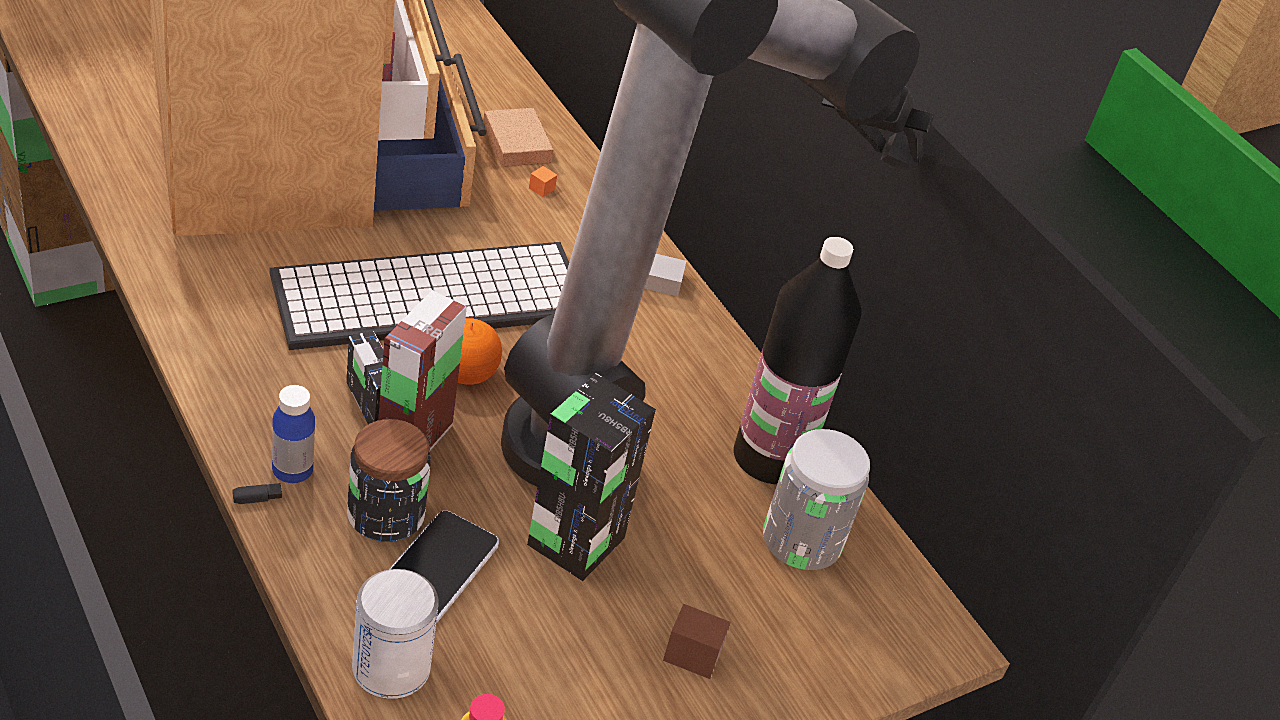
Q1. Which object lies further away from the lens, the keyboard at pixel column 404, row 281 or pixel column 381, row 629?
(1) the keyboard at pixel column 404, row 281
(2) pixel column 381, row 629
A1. 1

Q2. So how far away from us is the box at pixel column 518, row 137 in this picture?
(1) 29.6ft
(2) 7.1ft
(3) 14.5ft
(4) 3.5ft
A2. 2

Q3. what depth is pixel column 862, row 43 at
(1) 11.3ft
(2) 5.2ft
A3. 2

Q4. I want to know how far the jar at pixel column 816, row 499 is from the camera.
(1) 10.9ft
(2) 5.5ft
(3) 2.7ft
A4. 2

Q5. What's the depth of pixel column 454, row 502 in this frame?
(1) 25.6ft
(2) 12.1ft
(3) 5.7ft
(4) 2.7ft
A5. 3

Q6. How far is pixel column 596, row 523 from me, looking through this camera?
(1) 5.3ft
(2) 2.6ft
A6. 1

